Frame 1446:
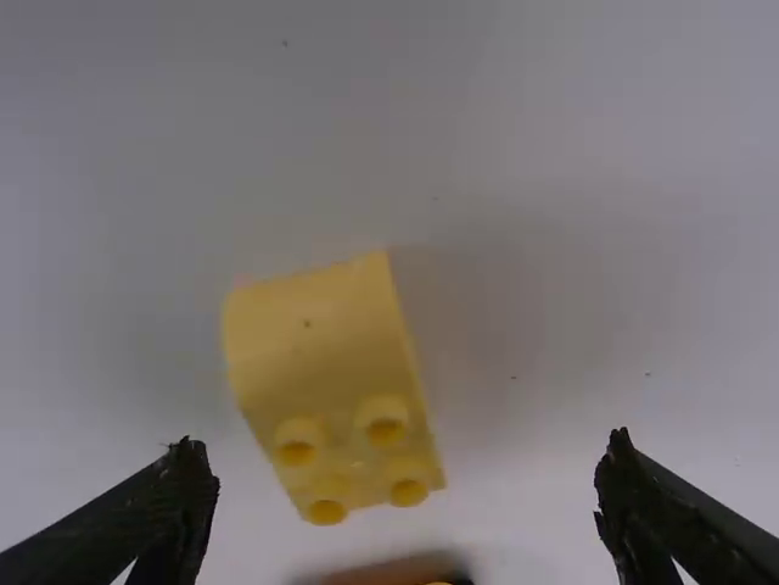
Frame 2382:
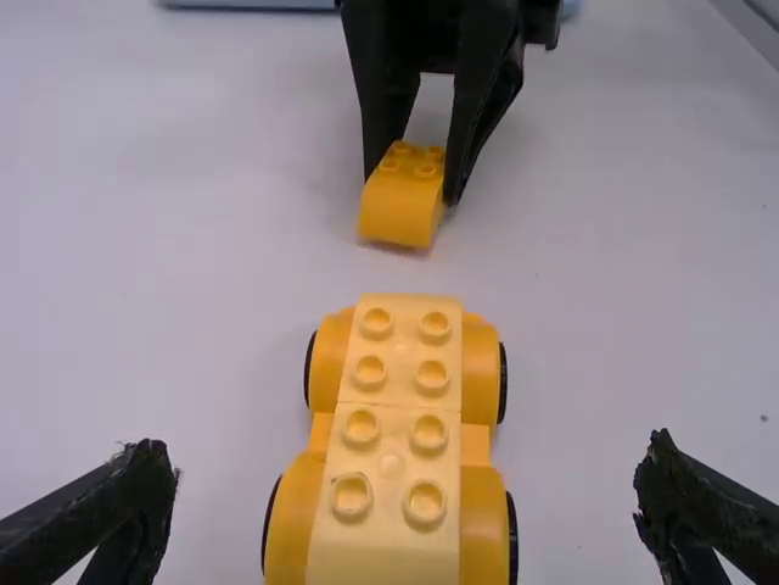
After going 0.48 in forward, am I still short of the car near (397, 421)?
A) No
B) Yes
B)
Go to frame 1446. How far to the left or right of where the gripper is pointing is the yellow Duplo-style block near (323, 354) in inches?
Left by 0.5 in.
